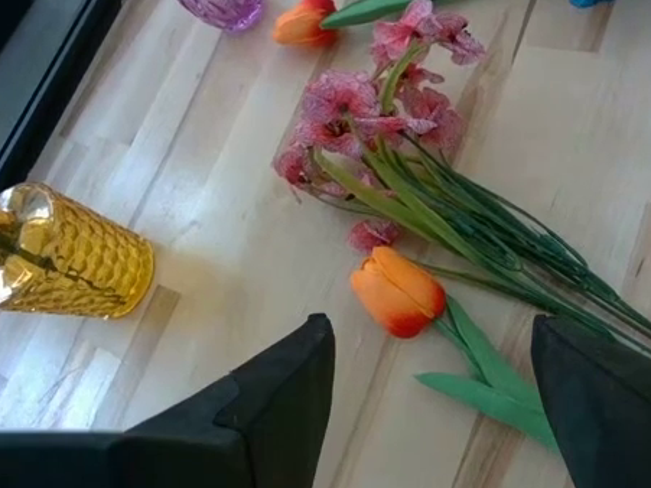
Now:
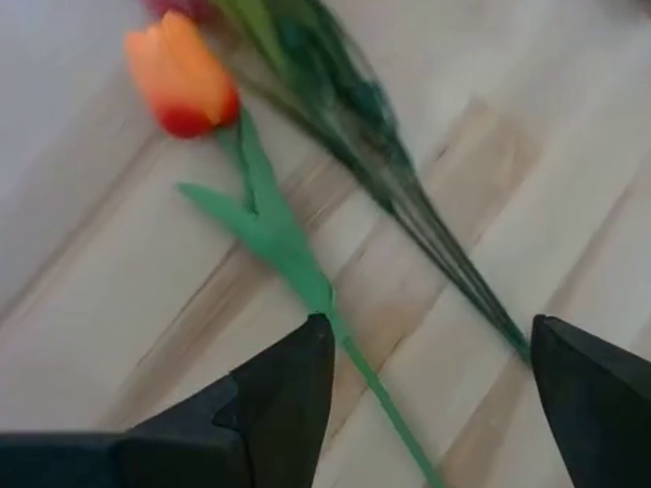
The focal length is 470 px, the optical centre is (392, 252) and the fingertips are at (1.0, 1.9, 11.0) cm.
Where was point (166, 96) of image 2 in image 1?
[390, 310]
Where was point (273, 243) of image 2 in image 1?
[511, 406]
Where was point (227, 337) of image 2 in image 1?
out of view
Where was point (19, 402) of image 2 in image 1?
out of view
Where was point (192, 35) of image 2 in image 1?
[395, 257]
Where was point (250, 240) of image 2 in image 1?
[491, 409]
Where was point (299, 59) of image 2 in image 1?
[478, 240]
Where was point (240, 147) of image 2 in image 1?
[455, 329]
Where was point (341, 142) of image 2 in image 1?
[539, 293]
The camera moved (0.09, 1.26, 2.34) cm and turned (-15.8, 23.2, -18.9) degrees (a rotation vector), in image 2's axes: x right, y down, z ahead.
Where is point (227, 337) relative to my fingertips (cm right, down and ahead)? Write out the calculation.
Same point in image 1: out of view, so can't triangulate
Depth ≈ 20.0 cm
Right of the camera = (x − centre x) × depth ÷ focal length = (227 − 392) × 20.0 ÷ 470 = -7.0 cm
Down from the camera = (y − centre y) × depth ÷ focal length = (337 − 252) × 20.0 ÷ 470 = 3.6 cm
From the fingertips = (right, down, depth) − fingertips = (-7.0, 3.6, 20.0) − (1.0, 1.9, 11.0) = (-8.0, 1.7, 9.0) cm
Would the fingertips close on that exact spot? no
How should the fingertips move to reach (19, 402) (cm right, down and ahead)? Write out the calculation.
Same point in image 1: out of view, so can't triangulate
Depth ≈ 18.8 cm
Right of the camera ≈ -15.2 cm
Down from the camera ≈ 6.1 cm
From the fingertips = (right, down, depth) − fingertips = (-15.2, 6.1, 18.8) − (1.0, 1.9, 11.0) = (-16.2, 4.2, 7.8) cm
Would the fingertips close on that exact spot? no
